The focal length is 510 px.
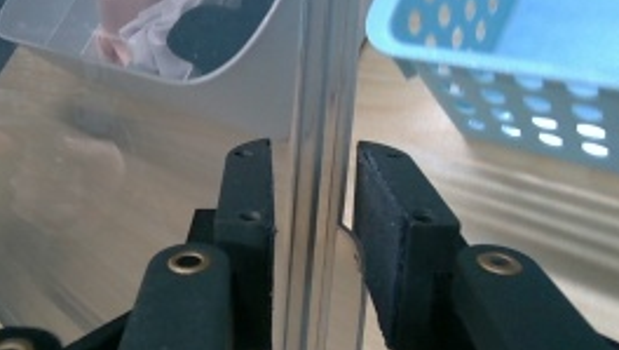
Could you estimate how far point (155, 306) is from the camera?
0.200 feet

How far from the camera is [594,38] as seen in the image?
22.8 cm

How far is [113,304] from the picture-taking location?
20.9cm

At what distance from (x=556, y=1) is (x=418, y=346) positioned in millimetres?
219

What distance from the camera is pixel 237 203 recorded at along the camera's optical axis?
3.02 inches

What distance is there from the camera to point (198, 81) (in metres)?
0.19

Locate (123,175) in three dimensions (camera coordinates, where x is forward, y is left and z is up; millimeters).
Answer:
(211, 79, 0)

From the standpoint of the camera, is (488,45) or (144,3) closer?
(144,3)

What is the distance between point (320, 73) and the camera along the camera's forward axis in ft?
0.28

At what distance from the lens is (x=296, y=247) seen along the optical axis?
0.298 ft

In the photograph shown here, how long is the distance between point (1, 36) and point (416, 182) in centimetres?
27.4

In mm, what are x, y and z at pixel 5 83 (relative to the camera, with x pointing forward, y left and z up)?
(270, 170, 51)

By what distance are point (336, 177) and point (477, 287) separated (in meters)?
0.03

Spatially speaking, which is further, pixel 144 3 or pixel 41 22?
pixel 41 22

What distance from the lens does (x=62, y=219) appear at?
23.6 centimetres

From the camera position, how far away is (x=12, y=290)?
10.18 inches

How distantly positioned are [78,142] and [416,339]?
0.20 m

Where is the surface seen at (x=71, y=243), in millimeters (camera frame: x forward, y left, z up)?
(228, 110, -31)

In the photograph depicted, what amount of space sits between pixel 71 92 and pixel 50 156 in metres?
0.03

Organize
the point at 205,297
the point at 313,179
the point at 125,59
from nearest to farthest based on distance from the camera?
the point at 205,297 < the point at 313,179 < the point at 125,59

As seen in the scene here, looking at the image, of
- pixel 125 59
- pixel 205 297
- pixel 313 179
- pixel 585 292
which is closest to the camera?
pixel 205 297

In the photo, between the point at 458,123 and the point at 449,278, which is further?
the point at 458,123

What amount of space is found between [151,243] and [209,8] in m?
0.09
